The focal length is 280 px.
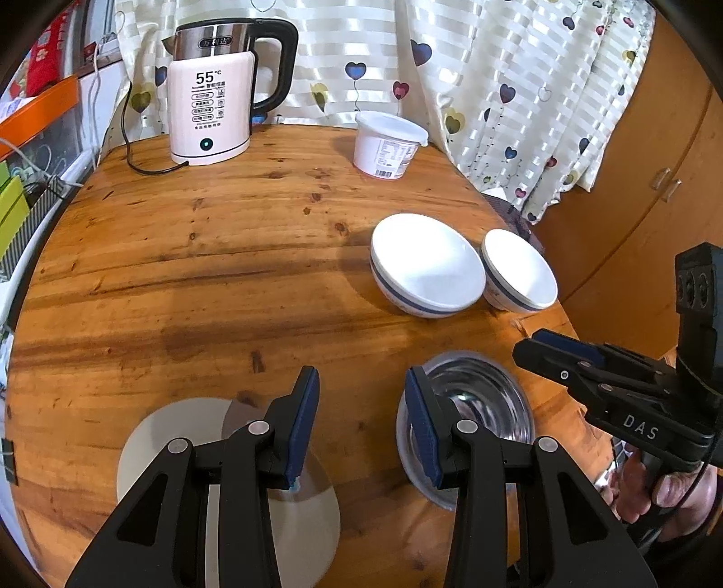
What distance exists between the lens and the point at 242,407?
0.156 m

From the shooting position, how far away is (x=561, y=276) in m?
0.863

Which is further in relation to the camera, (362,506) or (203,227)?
(203,227)

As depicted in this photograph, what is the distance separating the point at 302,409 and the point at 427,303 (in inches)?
5.58

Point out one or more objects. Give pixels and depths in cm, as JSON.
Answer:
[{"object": "kettle", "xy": [213, 95], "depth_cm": 26.3}, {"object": "plate", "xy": [167, 420], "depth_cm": 13.6}, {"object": "lidded tub", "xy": [389, 145], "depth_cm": 35.7}]

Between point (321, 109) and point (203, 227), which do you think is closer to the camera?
point (203, 227)

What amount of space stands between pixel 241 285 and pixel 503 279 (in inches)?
10.05

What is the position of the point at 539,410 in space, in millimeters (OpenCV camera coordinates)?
(198, 117, 243)

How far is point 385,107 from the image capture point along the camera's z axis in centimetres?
54.9

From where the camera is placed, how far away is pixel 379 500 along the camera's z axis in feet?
0.556

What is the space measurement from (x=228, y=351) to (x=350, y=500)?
151mm

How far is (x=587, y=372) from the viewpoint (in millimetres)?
105

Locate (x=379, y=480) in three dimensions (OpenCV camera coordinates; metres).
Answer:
(0.015, 0.134, 0.179)

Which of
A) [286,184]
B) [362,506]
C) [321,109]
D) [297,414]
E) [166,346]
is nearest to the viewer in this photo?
[297,414]

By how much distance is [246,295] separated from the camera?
9.48 inches

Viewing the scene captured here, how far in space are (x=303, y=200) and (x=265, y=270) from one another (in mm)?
126

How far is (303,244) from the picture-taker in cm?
29.3

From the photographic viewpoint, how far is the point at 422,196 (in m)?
0.415
